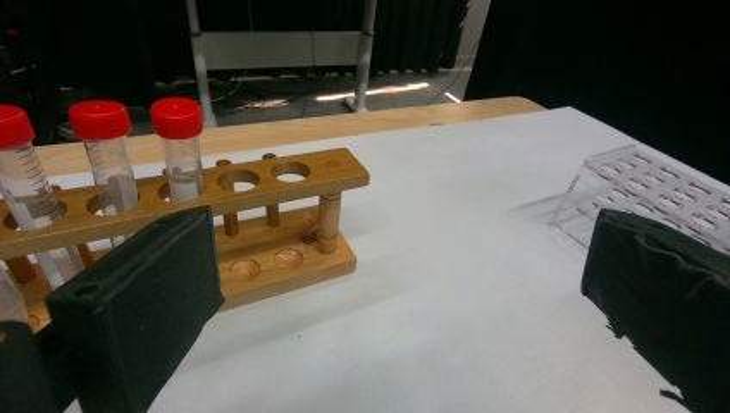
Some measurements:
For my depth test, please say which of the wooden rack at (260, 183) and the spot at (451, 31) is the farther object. the spot at (451, 31)
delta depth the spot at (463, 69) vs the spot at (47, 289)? approx. 2.517 m
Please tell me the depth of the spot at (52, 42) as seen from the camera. approx. 1.511 m
